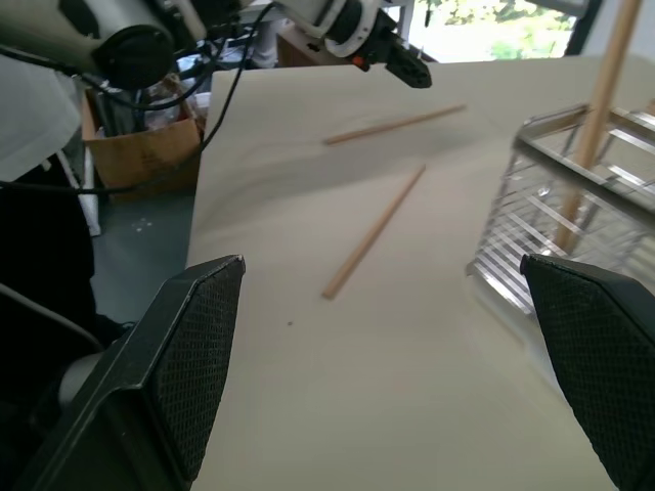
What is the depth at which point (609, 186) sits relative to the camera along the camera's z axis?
0.621ft

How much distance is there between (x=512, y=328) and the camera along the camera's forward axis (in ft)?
0.99

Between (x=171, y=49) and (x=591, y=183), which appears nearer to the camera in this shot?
(x=591, y=183)

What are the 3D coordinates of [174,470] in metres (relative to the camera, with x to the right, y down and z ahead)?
(-0.024, 0.036, 0.063)

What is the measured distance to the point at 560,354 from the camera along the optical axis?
85mm

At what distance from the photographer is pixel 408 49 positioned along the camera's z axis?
1.415 feet

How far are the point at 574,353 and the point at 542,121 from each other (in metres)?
0.22

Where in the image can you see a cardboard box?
(138,153)

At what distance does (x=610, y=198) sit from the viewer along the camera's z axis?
19.0 cm

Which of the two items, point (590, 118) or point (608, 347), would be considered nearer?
point (608, 347)

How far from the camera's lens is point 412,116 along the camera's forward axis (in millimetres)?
552

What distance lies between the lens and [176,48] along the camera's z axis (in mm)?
334

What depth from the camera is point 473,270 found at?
33.7 cm

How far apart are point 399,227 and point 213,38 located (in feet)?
0.82

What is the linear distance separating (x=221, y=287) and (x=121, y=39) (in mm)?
297

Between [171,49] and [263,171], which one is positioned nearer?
[171,49]

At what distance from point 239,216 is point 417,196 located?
0.18 m

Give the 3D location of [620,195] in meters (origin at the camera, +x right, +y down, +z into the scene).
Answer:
(0.138, -0.023, 0.185)
